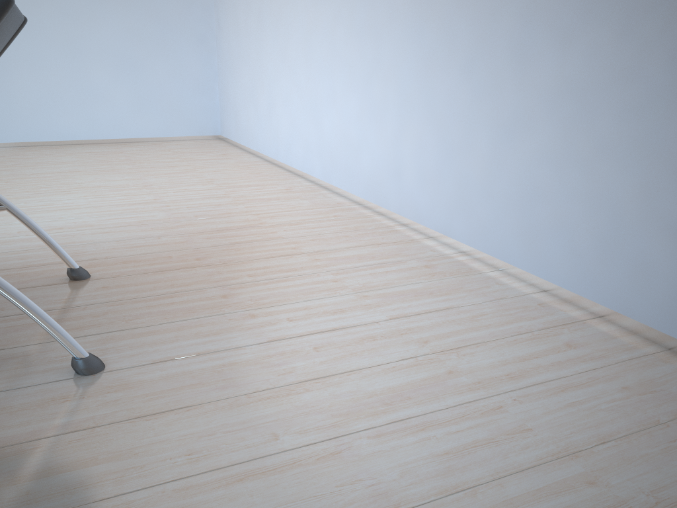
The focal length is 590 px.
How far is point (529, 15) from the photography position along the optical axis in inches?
80.6

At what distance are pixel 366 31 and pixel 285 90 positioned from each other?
1.33 meters

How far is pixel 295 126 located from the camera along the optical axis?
14.0 ft

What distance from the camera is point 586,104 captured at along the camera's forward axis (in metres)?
1.87

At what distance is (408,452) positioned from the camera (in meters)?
1.24

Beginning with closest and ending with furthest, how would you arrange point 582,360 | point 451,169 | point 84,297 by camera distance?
point 582,360 → point 84,297 → point 451,169

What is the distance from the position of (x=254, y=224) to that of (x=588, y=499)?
7.09ft

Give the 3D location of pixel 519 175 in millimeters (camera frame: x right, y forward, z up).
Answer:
(677, 2186, 292)

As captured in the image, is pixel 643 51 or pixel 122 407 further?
pixel 643 51

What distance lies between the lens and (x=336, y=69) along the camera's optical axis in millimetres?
3518

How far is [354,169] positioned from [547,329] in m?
1.87

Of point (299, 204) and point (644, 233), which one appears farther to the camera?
point (299, 204)

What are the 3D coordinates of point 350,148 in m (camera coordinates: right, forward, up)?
(0.07, 3.46, 0.62)

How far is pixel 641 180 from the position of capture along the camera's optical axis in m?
1.72

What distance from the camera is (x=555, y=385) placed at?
150cm

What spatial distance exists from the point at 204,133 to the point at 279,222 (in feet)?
11.9

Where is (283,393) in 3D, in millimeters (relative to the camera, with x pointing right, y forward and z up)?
(-136, 1449, -344)

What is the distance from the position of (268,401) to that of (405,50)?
1.98 metres

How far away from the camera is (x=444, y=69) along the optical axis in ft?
8.32

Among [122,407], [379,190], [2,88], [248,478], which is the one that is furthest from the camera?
[2,88]

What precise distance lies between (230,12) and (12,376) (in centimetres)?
469

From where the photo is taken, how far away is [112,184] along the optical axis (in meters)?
3.91
